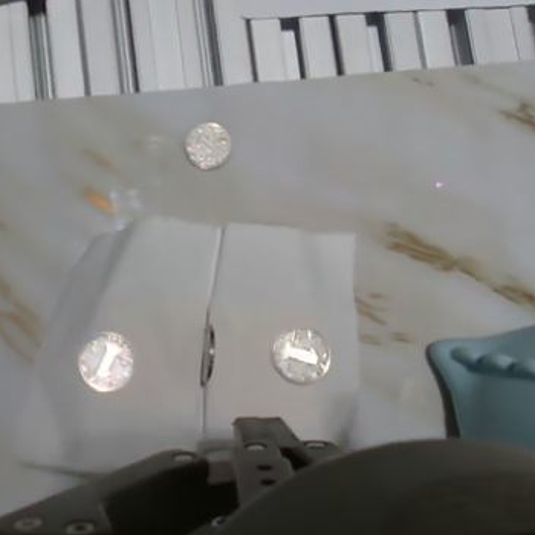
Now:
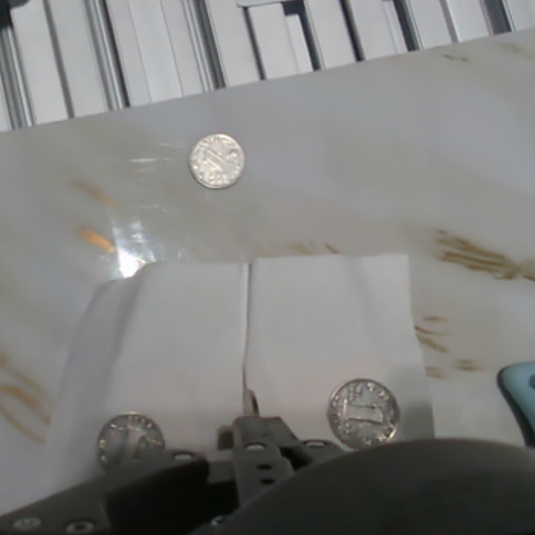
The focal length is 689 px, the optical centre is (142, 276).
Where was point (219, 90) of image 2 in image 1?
[217, 87]
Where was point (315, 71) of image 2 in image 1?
[302, 79]
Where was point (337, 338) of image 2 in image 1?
[288, 295]
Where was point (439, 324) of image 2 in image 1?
[380, 301]
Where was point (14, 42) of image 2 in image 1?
[46, 27]
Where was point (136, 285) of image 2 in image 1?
[126, 234]
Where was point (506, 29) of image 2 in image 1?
[470, 62]
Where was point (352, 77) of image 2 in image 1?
[333, 88]
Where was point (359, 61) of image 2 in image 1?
[340, 76]
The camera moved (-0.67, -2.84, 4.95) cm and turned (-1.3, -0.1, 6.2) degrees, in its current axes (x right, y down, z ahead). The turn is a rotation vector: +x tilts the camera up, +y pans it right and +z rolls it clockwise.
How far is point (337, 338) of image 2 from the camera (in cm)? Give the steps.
Match in image 1: (288, 295)
Lens distortion: small
Corrected for the turn = (288, 295) rotated by (1.3, 0.1, -6.2) degrees = (290, 263)
Shift in y = 263 - 338 = -75 px
Pixels from centre = 263 - 276 = -13 px
Depth = (focal length * move down - pixels from centre * move ahead) / shift = (689 * (-2.84) - (-13) * 4.95) / (-75) = (-1956.76 - (-64.35)) / (-75) = -1892.41 / (-75) = 25.2 cm
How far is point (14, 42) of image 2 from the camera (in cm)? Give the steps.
Match in image 1: (46, 27)
Lens distortion: small
Corrected for the turn = (46, 27) rotated by (1.3, 0.1, -6.2) degrees = (19, 21)
Shift in y = 21 - 42 = -21 px
Pixels from centre = 21 - 276 = -255 px
Depth = (focal length * move down - pixels from centre * move ahead) / shift = (689 * (-2.84) - (-255) * 4.95) / (-21) = (-1956.76 - (-1262.25)) / (-21) = -694.51 / (-21) = 33.1 cm
